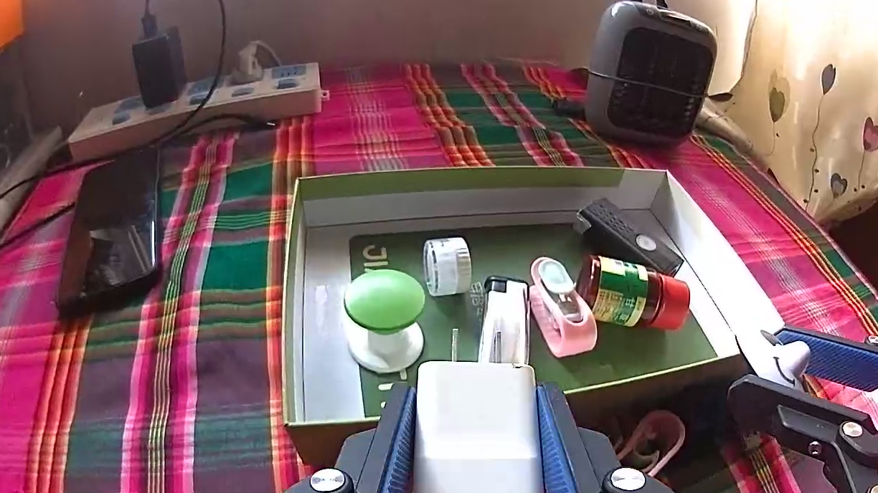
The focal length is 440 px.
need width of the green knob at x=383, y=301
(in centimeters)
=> ~3.2 centimeters
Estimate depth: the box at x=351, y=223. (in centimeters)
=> ~25.1 centimeters
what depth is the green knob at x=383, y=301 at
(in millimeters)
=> ~174 millimeters
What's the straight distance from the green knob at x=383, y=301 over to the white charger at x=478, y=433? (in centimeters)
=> ~8.4 centimeters
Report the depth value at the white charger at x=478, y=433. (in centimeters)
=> ~10.5 centimeters
